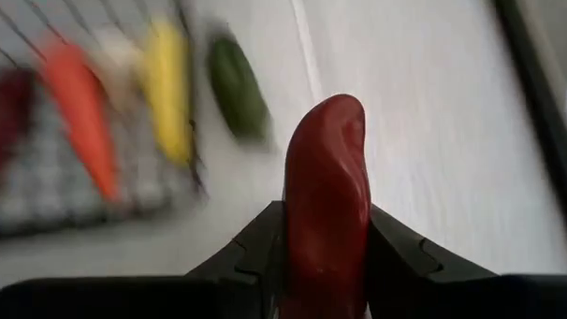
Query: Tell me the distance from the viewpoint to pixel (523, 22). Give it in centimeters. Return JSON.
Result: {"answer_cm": 32.1}
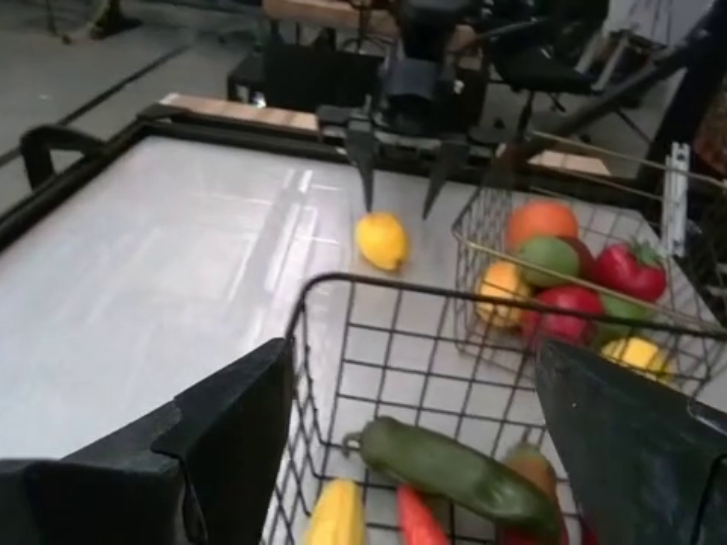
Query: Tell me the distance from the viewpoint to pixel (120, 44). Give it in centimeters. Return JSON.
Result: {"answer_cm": 374.1}
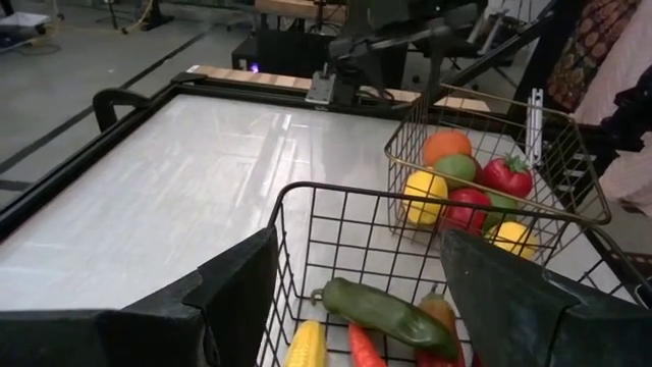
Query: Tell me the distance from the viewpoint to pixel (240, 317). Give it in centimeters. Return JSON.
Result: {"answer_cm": 7.3}
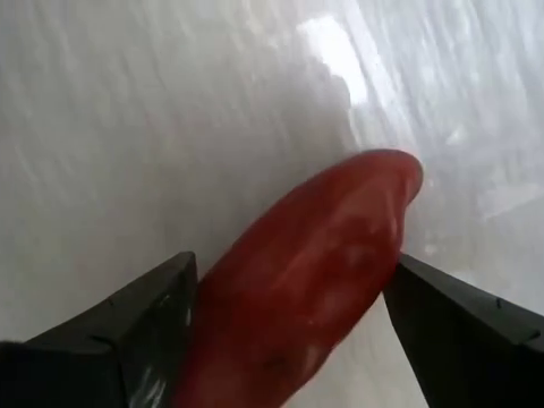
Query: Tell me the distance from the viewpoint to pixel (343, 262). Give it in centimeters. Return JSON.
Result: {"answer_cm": 9.6}
